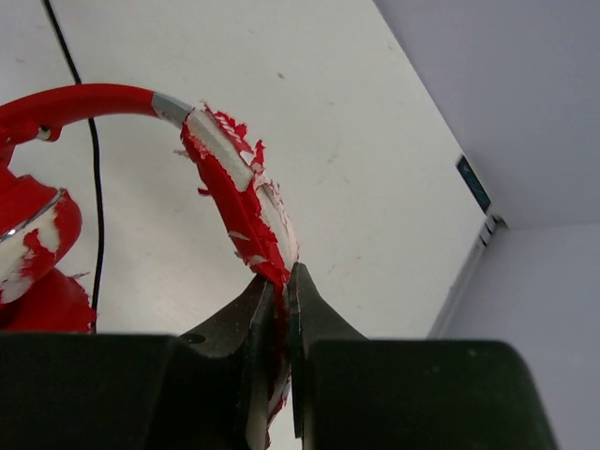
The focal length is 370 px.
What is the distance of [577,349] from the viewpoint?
426 mm

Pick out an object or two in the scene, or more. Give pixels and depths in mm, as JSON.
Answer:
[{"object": "headband", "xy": [234, 178], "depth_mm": 120}]

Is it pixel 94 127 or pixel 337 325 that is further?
pixel 94 127

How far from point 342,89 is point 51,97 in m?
0.388

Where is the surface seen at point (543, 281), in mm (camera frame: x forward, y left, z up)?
(516, -345, -72)

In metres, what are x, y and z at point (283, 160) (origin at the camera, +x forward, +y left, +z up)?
(0.407, 0.018, 0.077)

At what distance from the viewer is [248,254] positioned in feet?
0.399

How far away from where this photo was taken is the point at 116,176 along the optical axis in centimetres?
31.0

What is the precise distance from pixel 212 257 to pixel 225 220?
0.779 ft

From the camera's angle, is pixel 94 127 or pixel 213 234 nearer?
pixel 94 127

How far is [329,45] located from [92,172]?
32.2 centimetres

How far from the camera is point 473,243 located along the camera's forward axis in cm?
60.6

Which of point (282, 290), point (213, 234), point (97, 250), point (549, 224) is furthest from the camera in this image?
point (549, 224)

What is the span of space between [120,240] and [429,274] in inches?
16.16

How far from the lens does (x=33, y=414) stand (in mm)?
30

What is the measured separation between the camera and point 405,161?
0.524m

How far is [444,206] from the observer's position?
0.568 m

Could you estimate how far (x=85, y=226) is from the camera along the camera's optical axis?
0.966 ft
